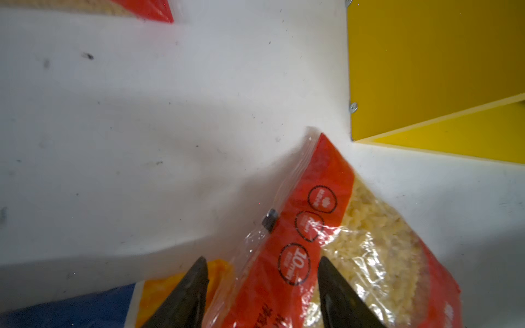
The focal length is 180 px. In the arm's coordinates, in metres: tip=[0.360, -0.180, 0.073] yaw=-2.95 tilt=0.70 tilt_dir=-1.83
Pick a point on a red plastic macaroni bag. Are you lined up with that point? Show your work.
Red plastic macaroni bag: at (334, 221)
Spot straight below the gripper: (233, 237)
Error right in the picture ≈ 0.071 m
Error up in the picture ≈ 0.014 m
Picture right, in the arm's axes = (cos(yaw), sin(yaw)) = (cos(-2.95), sin(-2.95)) = (-0.982, -0.190)
Picture up, in the arm's axes = (-sin(yaw), cos(yaw)) = (0.190, -0.982)
Move = error right × picture right + error up × picture up = 0.071 × (-0.982, -0.190) + 0.014 × (0.190, -0.982) = (-0.067, -0.027) m
New position = tip + move = (0.360, -0.180) + (-0.067, -0.027) = (0.293, -0.207) m
Distance to move = √((-0.067)² + (-0.027)²) = 0.072 m
Lined up (within 0.02 m)? 0.072 ≥ 0.02, so no
